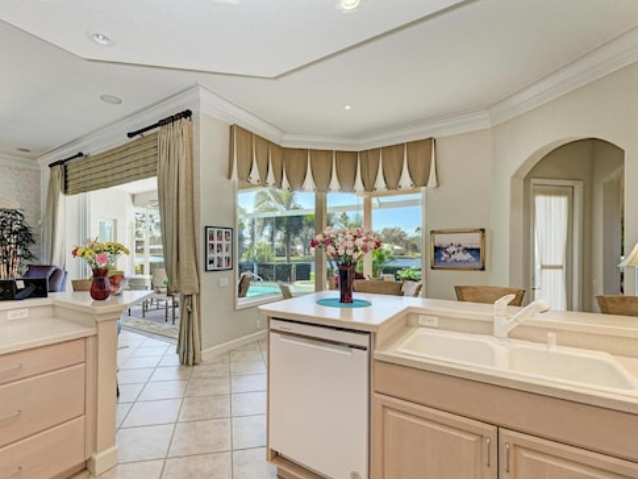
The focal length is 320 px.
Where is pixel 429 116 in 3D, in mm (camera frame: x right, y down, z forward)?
(1492, -1708, 4707)

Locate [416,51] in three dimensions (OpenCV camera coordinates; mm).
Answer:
(860, -1715, 3098)

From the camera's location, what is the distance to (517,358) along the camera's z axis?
1711 mm

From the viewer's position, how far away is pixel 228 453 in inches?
82.1

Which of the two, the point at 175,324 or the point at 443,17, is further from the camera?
the point at 175,324

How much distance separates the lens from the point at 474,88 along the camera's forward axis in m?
3.94

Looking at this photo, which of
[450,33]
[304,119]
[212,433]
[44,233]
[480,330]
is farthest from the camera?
[44,233]

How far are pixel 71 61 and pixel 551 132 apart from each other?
16.5ft

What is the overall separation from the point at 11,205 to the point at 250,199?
16.5 ft

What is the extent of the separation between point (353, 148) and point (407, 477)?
4784 millimetres

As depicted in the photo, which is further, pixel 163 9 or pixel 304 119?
pixel 304 119

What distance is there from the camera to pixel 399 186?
5.12 meters

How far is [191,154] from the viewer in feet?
12.2

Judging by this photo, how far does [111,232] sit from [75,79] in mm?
4923

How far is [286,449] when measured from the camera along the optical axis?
1826 mm

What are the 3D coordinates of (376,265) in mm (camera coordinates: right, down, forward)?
(926, 442, 5506)

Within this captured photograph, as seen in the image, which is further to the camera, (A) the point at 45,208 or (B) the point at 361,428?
(A) the point at 45,208

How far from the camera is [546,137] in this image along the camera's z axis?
151 inches

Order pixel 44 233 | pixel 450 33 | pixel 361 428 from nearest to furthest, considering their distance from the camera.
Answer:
pixel 361 428 → pixel 450 33 → pixel 44 233

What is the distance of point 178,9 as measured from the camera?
2.17 metres

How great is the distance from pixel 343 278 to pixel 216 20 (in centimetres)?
209

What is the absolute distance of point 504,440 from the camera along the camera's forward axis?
132cm

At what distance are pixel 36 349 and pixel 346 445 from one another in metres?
1.75
